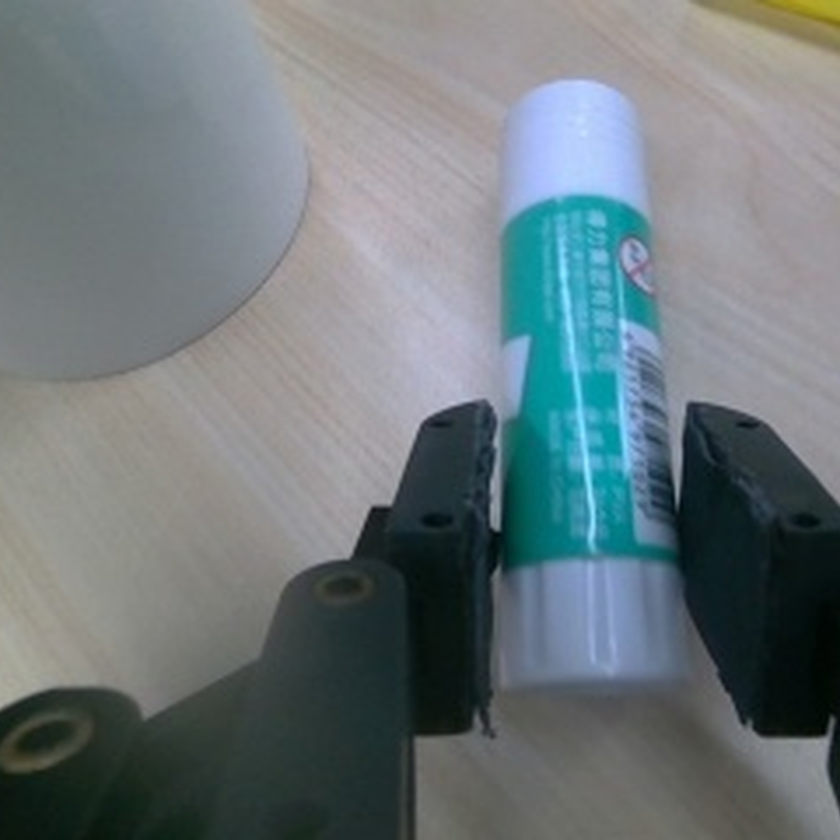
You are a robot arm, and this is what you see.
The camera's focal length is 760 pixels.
The photo shows the cup near x=43, y=173, relative to the glue stick near x=589, y=575, on the left.
The way the glue stick near x=589, y=575 must go, vertically in the frame, to land at the cup near x=43, y=173 is up.
